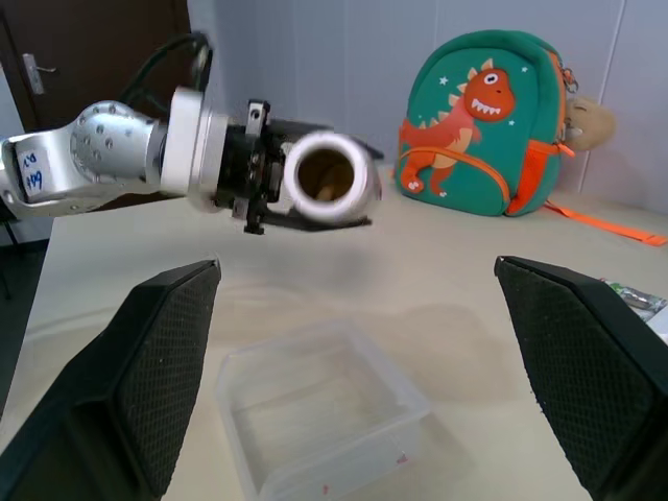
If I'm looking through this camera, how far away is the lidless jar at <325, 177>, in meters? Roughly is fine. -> around 0.24 m
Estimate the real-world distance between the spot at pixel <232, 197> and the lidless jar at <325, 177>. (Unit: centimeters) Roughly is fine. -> around 8 cm
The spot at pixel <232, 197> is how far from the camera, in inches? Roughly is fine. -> around 11 in
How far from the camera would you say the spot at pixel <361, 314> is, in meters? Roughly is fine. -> around 0.38 m
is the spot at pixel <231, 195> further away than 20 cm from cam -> yes
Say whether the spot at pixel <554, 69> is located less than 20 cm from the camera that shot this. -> no
